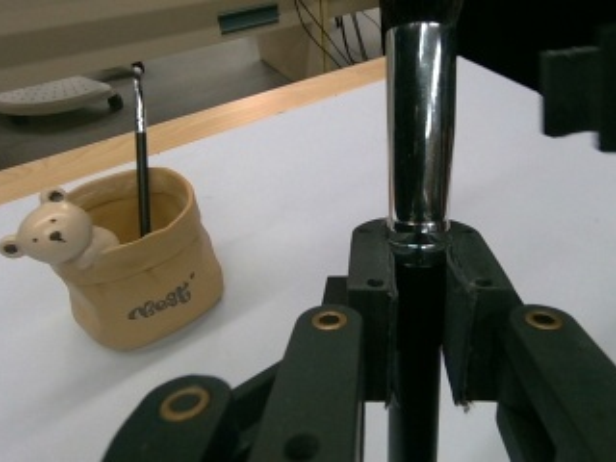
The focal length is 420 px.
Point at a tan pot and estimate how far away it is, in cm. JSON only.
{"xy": [149, 285], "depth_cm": 21.8}
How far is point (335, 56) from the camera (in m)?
1.664
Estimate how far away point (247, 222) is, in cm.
32.5
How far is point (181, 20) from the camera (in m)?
1.283
